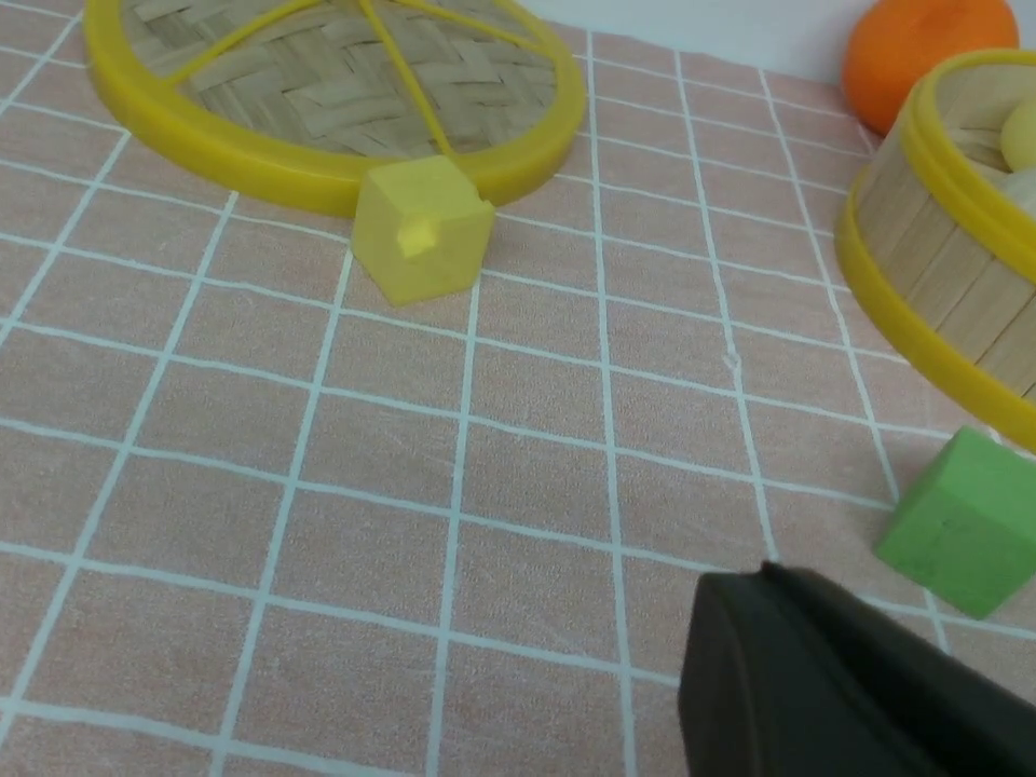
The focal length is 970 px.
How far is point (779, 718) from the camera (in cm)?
8.7
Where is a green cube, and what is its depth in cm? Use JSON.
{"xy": [967, 523], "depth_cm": 29.3}
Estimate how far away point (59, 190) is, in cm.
36.9
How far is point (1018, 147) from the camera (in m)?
0.436
